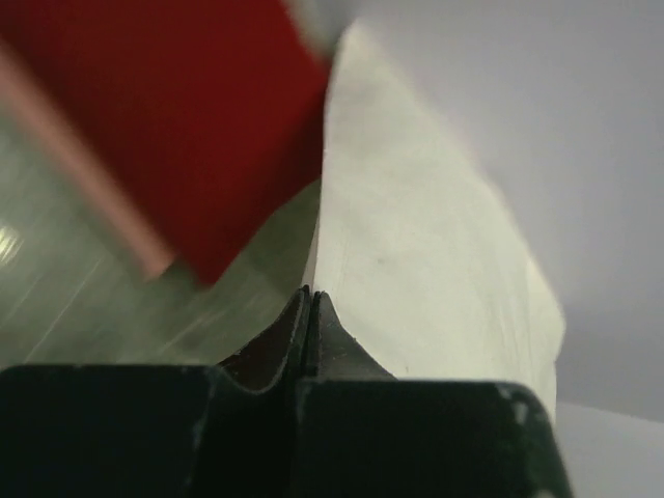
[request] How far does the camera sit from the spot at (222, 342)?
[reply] about 14.2 in
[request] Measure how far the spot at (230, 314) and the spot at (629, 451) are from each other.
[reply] about 34.4 in
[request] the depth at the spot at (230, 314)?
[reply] about 14.5 in
